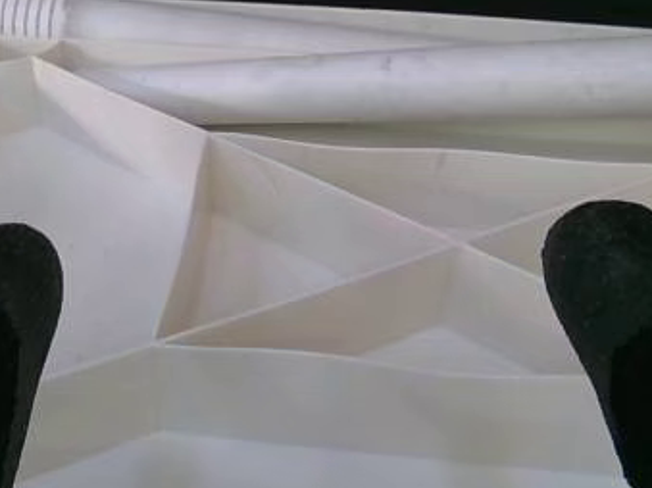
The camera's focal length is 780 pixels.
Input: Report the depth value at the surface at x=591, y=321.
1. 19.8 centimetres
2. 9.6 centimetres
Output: 2
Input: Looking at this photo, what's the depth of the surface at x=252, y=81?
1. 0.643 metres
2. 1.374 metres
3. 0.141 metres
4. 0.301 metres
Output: 4
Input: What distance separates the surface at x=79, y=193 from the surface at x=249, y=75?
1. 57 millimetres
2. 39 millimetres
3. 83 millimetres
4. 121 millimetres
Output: 3
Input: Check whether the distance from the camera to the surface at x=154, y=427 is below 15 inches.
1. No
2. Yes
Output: 2
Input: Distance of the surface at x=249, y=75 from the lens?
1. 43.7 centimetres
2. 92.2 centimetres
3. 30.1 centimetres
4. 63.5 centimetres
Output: 3
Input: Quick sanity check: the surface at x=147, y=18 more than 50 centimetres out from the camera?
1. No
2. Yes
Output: 1
